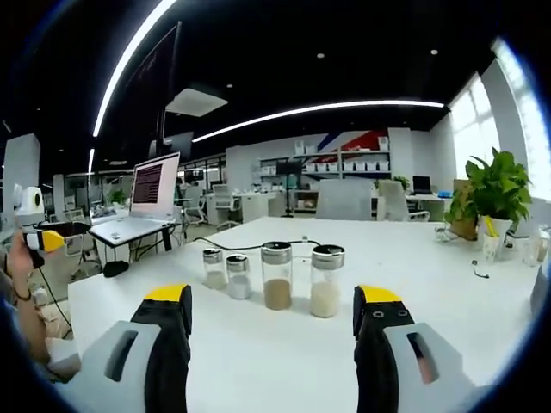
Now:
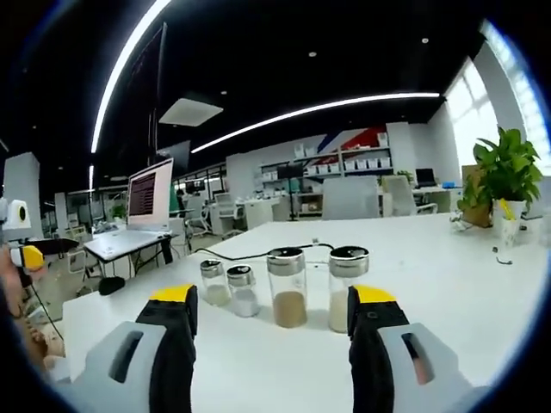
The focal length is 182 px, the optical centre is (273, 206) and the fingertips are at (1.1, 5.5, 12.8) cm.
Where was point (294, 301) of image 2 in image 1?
[281, 288]
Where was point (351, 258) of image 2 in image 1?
[329, 254]
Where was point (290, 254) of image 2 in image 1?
[281, 247]
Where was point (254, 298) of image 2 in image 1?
[248, 283]
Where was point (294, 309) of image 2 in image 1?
[281, 294]
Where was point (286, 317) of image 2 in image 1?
[274, 301]
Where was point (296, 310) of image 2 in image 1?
[283, 295]
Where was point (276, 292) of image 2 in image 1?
[267, 279]
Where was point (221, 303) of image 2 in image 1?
[219, 287]
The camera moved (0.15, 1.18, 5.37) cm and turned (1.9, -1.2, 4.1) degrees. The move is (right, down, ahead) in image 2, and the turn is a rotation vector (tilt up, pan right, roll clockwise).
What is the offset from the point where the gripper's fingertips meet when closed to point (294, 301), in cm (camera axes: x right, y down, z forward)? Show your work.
Match in image 1: (281, 288)
Lens distortion: small
Without the rotation = (281, 288) rotated by (-1.9, 1.2, -4.1) degrees = (291, 295)
Shift in y = 295 − 301 = -6 px, too small to triangulate
Estimated depth ≈ 23.8 cm
Right of the camera ≈ 2.9 cm
Down from the camera ≈ 13.9 cm
Offset = (right, down, depth) − fingertips = (2.9, 13.9, 23.8) − (1.1, 5.5, 12.8) = (1.8, 8.4, 11.0) cm
Is that point where the fingertips would close? no
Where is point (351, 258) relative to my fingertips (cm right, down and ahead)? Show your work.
Match in image 1: (329, 254)
Lens distortion: too large to triangulate
Estimated depth ≈ 20.0 cm
Right of the camera ≈ 9.4 cm
Down from the camera ≈ 6.4 cm
Offset = (right, down, depth) − fingertips = (9.4, 6.4, 20.0) − (1.1, 5.5, 12.8) = (8.3, 0.9, 7.2) cm
Is that point where the fingertips would close? no
